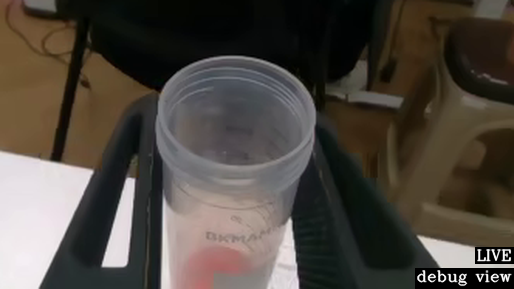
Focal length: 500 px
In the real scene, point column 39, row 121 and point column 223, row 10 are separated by 88.9 cm, point to point.
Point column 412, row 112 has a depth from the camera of 133.5 cm.
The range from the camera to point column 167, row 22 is 89.1 cm.
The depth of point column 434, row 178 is 112.4 cm.
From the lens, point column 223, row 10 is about 82.9 cm away.
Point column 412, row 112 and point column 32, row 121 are 107.6 cm apart.
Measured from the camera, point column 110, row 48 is 98.3 cm away.
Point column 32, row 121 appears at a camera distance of 145.6 cm.
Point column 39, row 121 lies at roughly 146.0 cm from the camera.
